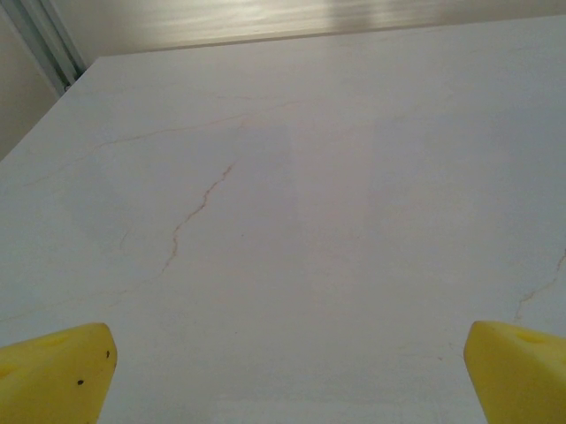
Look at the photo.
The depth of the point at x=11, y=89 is 373 millimeters.
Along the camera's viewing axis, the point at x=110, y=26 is 411 millimeters out.
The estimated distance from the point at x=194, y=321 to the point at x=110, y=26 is 398 millimeters.
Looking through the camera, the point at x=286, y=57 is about 367 millimeters away.
